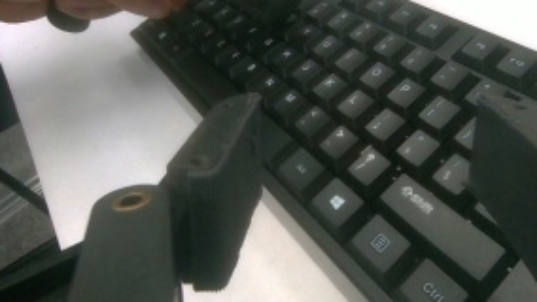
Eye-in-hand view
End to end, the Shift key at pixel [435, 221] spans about 1.7 in.
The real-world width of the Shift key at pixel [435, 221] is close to 0.6 in.
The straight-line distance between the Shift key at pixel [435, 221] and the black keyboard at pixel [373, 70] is 3.2 in.
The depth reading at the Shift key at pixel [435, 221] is 5.7 in.
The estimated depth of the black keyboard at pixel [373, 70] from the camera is 7.9 in.
